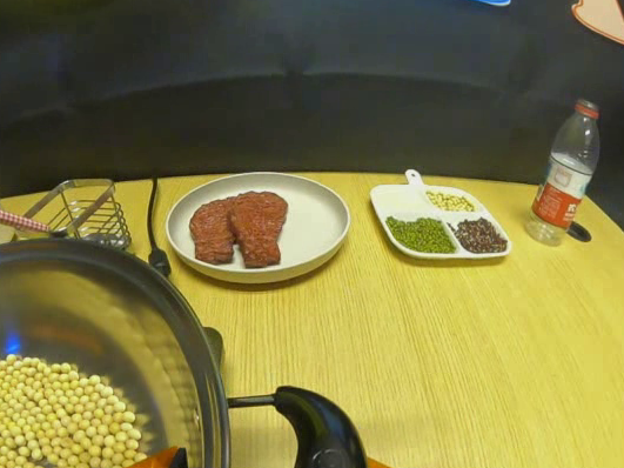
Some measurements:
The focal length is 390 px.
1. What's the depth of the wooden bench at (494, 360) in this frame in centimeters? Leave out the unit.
27.5
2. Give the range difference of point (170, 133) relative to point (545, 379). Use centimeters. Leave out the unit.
23.3
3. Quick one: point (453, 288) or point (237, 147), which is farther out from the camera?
point (237, 147)
